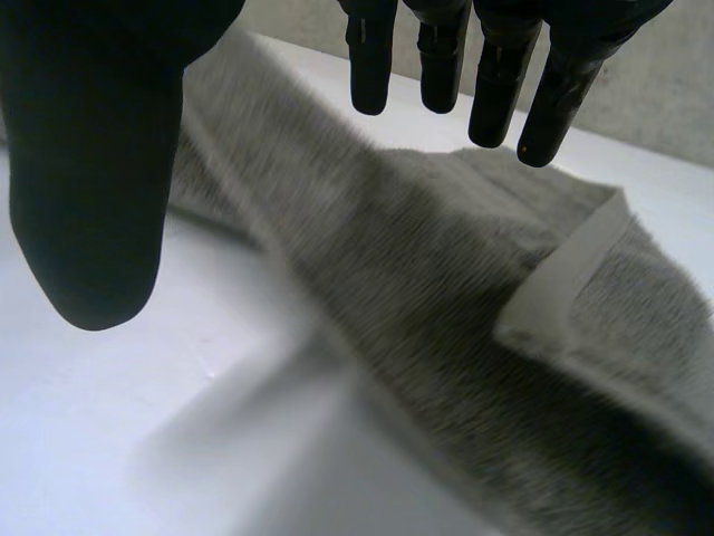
[request] Range to point (329, 95)? (Unit: mm)
[reply] The range from the camera to point (329, 95) is 607 mm.
[request] Which has the lower depth value, point (654, 211) or point (646, 151)?
[reply] Of point (654, 211) and point (646, 151), nearest the camera position is point (654, 211).
[request] Is point (395, 48) or point (674, 220) the nearer one?
[reply] Weighing point (395, 48) against point (674, 220) for camera distance, the nearer is point (674, 220).
[request] How far is point (102, 337) from where the picture was taken? (Unit: mm)
[reply] Point (102, 337) sits 297 mm from the camera.
[request] Straight-line distance, point (21, 270) to point (654, 211)? (Unit: mm)
[reply] The actual distance between point (21, 270) and point (654, 211) is close to 588 mm.
[request] how far away is point (329, 95) from point (646, 151)
(Unit: mm)
[reply] The distance from point (646, 151) to point (329, 95) is 429 mm.
[request] Find the depth of point (21, 270). (Unit: mm)
[reply] Measured from the camera, point (21, 270) is 340 mm away.
